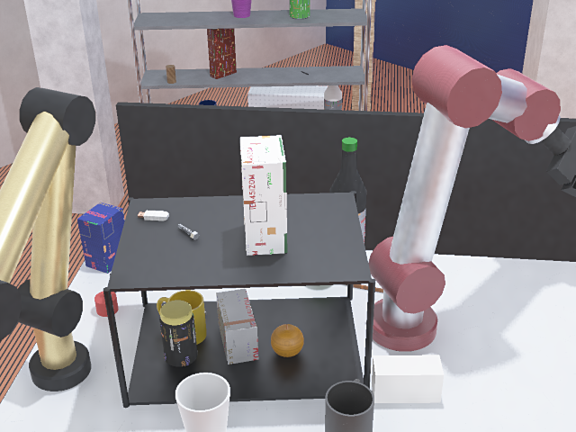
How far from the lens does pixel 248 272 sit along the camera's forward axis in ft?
4.149

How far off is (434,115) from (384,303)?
0.388 metres

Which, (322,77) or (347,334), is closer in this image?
(347,334)

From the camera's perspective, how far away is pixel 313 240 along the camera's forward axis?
134.0cm

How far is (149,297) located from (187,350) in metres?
0.246

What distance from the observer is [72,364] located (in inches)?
55.35

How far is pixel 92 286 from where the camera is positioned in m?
1.660

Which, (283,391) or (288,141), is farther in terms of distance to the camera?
(288,141)

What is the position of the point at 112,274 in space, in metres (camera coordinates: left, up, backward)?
(0.282, -0.095, -1.264)

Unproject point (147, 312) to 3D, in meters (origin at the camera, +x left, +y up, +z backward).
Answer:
(0.282, -0.194, -1.572)

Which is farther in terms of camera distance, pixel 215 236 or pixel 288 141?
pixel 288 141

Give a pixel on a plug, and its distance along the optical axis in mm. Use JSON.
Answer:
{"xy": [154, 215], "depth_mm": 1398}

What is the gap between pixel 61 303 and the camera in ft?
4.334

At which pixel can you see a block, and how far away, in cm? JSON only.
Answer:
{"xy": [407, 379], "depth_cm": 133.1}

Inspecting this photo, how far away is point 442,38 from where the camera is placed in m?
4.526

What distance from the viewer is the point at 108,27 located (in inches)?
154.44

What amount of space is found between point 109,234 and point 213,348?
0.372 meters

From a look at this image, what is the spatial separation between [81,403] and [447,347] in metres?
0.676

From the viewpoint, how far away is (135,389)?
4.560ft
